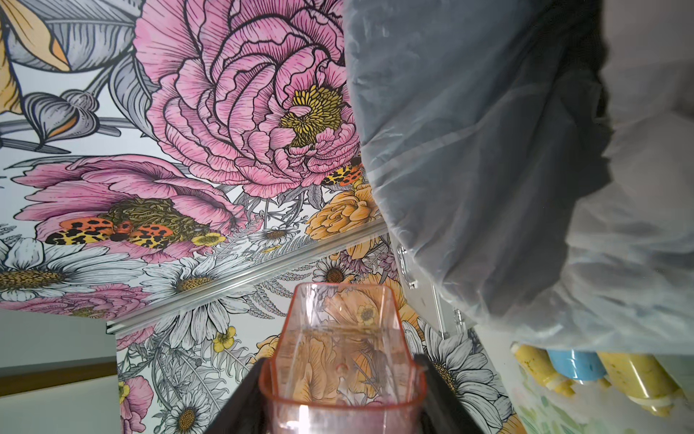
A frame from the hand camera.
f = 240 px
From the viewpoint of this photo, the spot at (527, 205) is eighteen centimetres away.
From the viewpoint of this photo, the spot at (346, 281) is seventy-five centimetres away.
From the viewpoint of this photo, the spot at (286, 304) is seventy-two centimetres away.
From the viewpoint of this photo, the spot at (98, 306) is sixty centimetres away.
